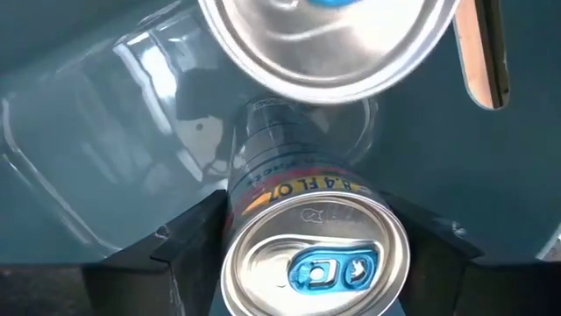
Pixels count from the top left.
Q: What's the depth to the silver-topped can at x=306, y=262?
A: 74 millimetres
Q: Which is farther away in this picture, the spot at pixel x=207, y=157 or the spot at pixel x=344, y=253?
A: the spot at pixel x=207, y=157
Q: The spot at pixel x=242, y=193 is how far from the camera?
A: 86 millimetres
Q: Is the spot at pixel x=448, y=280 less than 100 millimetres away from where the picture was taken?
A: yes
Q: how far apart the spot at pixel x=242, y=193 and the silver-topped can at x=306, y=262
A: 27 millimetres
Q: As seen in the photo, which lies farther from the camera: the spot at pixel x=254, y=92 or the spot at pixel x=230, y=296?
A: the spot at pixel x=254, y=92
